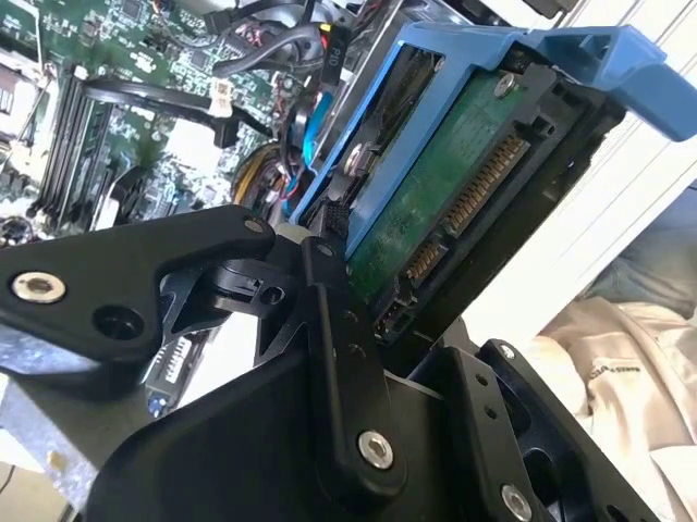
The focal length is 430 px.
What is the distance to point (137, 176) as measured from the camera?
37.1 cm

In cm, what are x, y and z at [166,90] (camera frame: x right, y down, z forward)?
(-10.7, -10.0, 25.3)

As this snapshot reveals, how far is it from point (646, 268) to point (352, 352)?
0.88m

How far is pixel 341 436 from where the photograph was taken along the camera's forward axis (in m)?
0.06

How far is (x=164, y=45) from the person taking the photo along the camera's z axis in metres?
0.35

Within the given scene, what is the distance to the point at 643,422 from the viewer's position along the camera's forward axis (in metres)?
0.54

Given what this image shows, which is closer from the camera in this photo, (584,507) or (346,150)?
(584,507)

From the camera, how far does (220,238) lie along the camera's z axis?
9.4cm

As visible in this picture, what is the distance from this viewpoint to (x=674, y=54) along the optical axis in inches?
14.77

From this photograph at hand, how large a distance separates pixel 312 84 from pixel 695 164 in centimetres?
40.3

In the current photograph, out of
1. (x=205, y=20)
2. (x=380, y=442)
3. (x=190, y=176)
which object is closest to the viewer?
(x=380, y=442)

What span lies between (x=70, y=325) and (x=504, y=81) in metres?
0.10

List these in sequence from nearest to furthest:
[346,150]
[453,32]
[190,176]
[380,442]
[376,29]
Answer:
[380,442], [453,32], [346,150], [376,29], [190,176]

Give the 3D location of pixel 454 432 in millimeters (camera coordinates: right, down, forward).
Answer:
(21, 33, 82)

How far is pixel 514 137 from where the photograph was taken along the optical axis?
0.09 metres

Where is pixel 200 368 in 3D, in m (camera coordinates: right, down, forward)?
(-0.149, 0.110, 0.437)

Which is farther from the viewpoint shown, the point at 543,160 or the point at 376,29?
the point at 376,29

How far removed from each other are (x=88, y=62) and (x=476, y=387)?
0.40m

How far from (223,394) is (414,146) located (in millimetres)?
82

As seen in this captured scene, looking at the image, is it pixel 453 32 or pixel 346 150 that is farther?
pixel 346 150

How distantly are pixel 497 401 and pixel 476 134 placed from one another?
0.194 ft

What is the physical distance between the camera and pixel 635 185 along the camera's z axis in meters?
0.44

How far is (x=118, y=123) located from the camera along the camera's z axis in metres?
0.37
